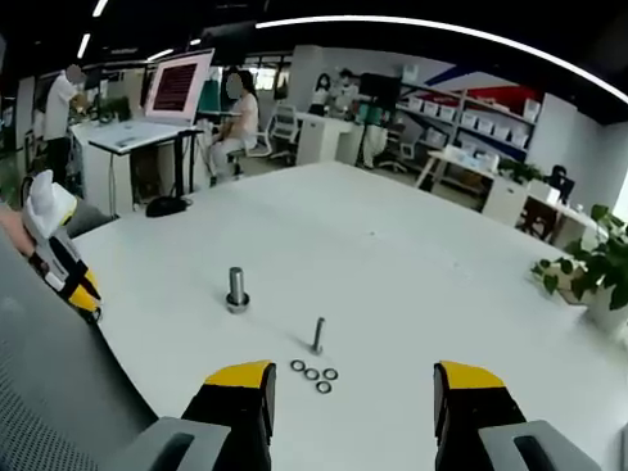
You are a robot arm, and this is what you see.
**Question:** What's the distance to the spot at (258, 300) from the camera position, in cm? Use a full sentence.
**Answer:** In this image, the depth of the spot at (258, 300) is roughly 40.4 cm.

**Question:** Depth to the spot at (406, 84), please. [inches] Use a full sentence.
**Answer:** In this image, the depth of the spot at (406, 84) is roughly 185.9 in.

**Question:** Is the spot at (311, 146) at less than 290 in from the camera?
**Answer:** Yes.

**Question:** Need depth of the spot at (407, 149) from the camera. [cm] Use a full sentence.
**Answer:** The spot at (407, 149) is at a depth of 462.2 cm.

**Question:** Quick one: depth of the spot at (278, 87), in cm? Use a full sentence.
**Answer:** The distance between the lens and the spot at (278, 87) is 581.7 cm.

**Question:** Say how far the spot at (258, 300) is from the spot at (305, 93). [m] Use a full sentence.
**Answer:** The spot at (305, 93) lies at a distance from the spot at (258, 300) of about 6.145 m.

